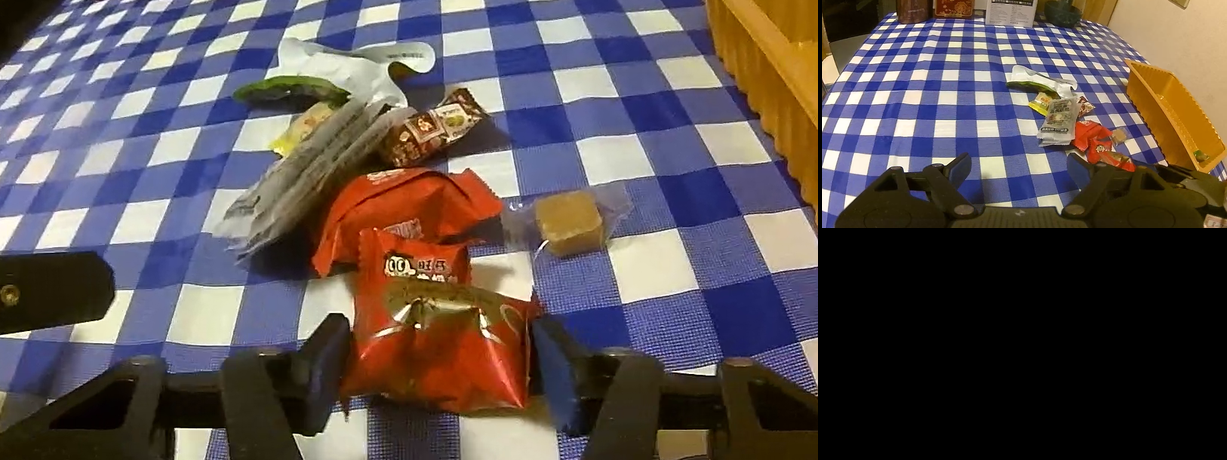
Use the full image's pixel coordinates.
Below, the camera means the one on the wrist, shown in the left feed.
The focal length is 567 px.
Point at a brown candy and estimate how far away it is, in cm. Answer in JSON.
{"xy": [435, 127], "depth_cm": 23.3}
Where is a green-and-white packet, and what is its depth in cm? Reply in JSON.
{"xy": [329, 70], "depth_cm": 27.4}
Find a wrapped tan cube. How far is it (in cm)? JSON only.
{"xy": [567, 224], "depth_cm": 19.1}
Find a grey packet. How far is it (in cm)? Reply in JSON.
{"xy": [299, 183], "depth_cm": 19.7}
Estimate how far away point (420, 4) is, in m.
0.357
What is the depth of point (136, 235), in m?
0.239
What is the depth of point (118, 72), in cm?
36.9
